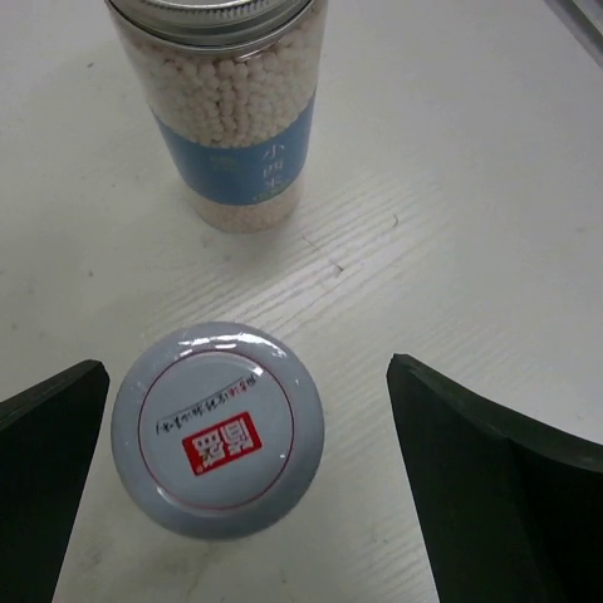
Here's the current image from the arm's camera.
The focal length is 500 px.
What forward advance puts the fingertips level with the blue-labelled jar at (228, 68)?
41 millimetres.
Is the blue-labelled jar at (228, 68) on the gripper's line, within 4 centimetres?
No.
